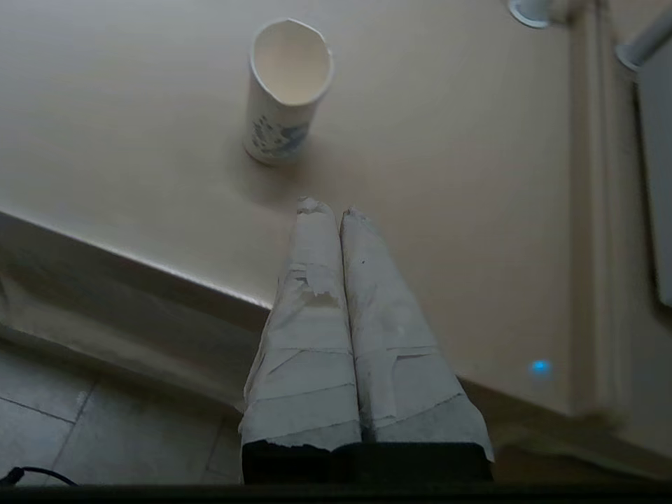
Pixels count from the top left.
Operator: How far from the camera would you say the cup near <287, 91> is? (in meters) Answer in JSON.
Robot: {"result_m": 0.308}
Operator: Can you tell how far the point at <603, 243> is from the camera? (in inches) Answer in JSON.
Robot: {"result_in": 16.1}
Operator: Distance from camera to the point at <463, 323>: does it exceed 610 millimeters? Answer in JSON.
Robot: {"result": false}
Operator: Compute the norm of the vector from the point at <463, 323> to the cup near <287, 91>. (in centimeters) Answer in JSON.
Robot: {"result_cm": 21.9}
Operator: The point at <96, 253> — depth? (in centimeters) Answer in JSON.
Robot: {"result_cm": 32.0}
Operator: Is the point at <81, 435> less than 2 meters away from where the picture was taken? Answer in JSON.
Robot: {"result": true}
